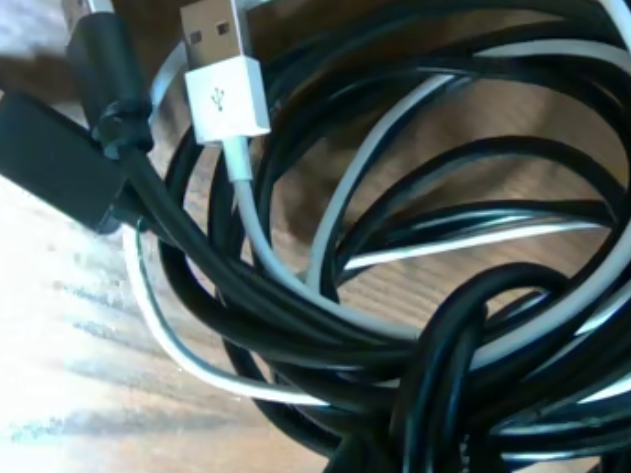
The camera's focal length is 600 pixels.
Pixel 290,41 appears at a camera distance of one hundred thirty-eight millimetres.
Straight-line distance, the black USB plug located at 4,132 to the white USB plug located at 224,83: thirty-seven millimetres.
Of pixel 211,96 and pixel 186,429, the one nearer the lens is pixel 211,96.
The estimated distance from pixel 110,301 to pixel 211,96 is sixty-nine millimetres.
Pixel 290,41 and pixel 186,429 sit about one hundred eighteen millimetres from each other.
The distance of pixel 182,395 from pixel 531,127 is about one hundred twenty-eight millimetres.
Looking through the camera, the white USB plug located at 224,83 is about one hundred twelve millimetres away.
Comparing the black USB plug located at 4,132 with pixel 472,35, the object at greater depth is pixel 472,35.
